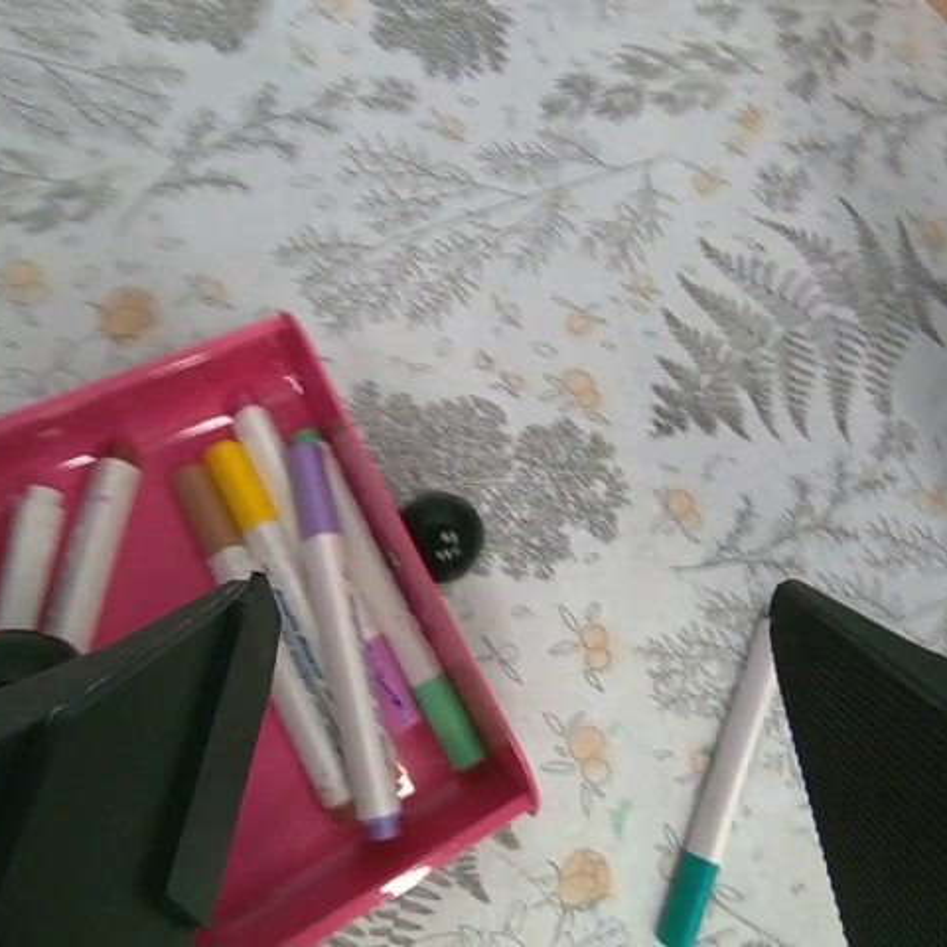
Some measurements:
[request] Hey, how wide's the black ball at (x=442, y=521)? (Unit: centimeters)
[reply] ~2.2 cm
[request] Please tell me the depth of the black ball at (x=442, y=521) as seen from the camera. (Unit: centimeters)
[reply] ~27.1 cm
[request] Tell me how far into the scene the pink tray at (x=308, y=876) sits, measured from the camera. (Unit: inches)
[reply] ~10.2 in
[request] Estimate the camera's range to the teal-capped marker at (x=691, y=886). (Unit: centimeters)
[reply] ~28.3 cm
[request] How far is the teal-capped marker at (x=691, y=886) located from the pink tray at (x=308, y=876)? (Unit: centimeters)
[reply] ~12.5 cm
